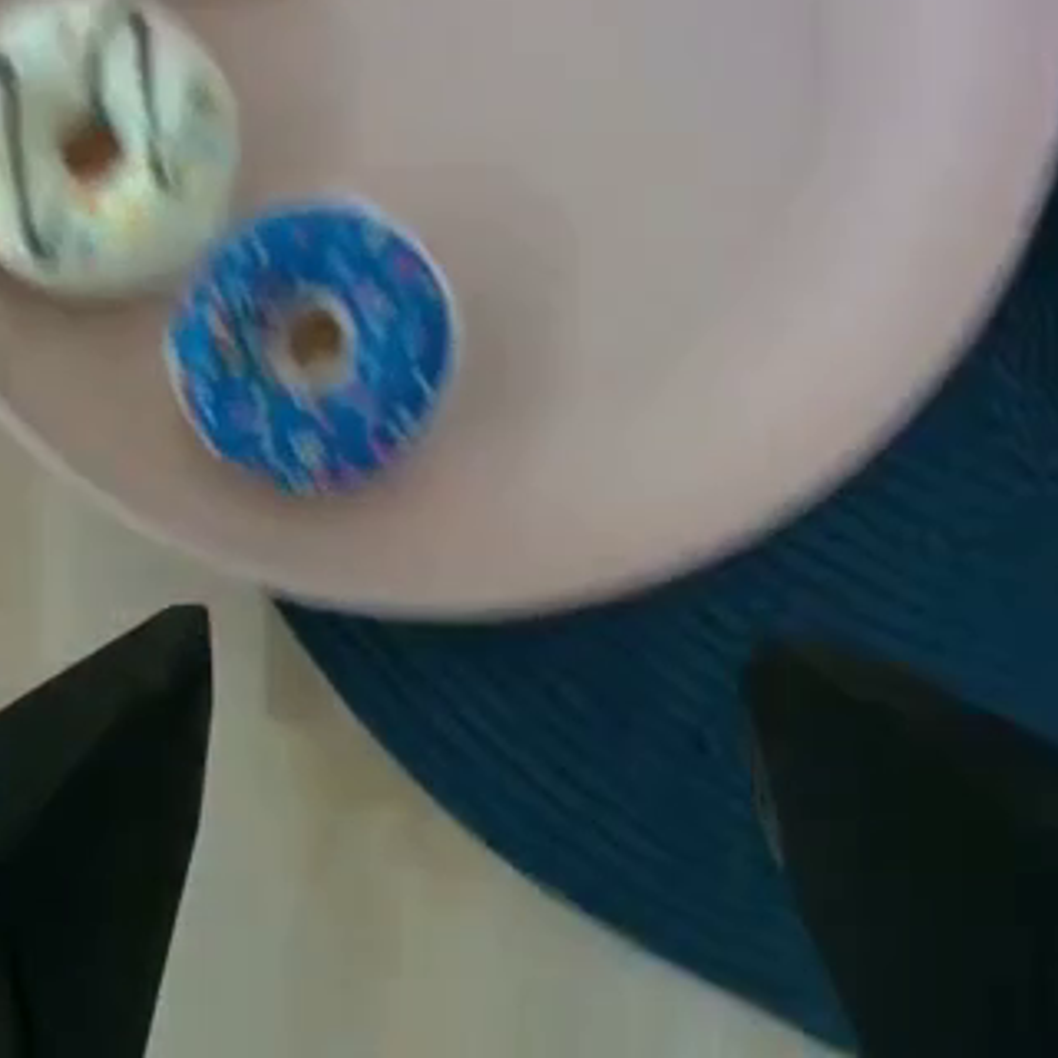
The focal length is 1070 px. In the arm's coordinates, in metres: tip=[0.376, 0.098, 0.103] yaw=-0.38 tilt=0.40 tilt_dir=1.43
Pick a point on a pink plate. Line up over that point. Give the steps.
Pink plate: pixel (745, 262)
Where the gripper would land: (493, 612)
Error right in the picture: about 0.043 m
Error up in the picture: about 0.057 m
Picture right, in the arm's axes = (cos(yaw), sin(yaw)) = (cos(-0.38), sin(-0.38)) = (0.929, -0.371)
Picture up, in the arm's axes = (-sin(yaw), cos(yaw)) = (0.371, 0.929)
Move = error right * picture right + error up * picture up = 0.043 * (0.929, -0.371) + 0.057 * (0.371, 0.929) = (0.061, 0.037) m
Goal = tip + move = (0.376, 0.098) + (0.061, 0.037) = (0.437, 0.135) m
Distance to move = sqrt(0.061^2 + 0.037^2) = 0.071 m
Already lined up (within 0.02 m)? 0.071 >= 0.02, so no
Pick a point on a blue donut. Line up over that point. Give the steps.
Blue donut: pixel (309, 342)
Where the gripper would land: (493, 612)
Error right in the picture: about -0.028 m
Error up in the picture: about 0.041 m
Picture right, in the arm's axes = (cos(yaw), sin(yaw)) = (cos(-0.38), sin(-0.38)) = (0.929, -0.371)
Picture up, in the arm's axes = (-sin(yaw), cos(yaw)) = (0.371, 0.929)
Move = error right * picture right + error up * picture up = -0.028 * (0.929, -0.371) + 0.041 * (0.371, 0.929) = (-0.011, 0.048) m
Goal = tip + move = (0.376, 0.098) + (-0.011, 0.048) = (0.365, 0.146) m
Distance to move = sqrt((-0.011)^2 + 0.048^2) = 0.049 m
Already lined up (within 0.02 m)? 0.049 >= 0.02, so no
